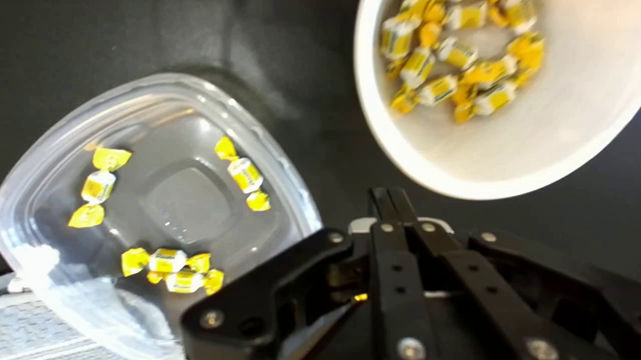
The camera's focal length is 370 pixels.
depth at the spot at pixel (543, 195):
302 millimetres
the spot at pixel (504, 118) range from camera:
251 millimetres
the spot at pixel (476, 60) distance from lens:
239 millimetres
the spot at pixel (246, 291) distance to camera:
95 millimetres
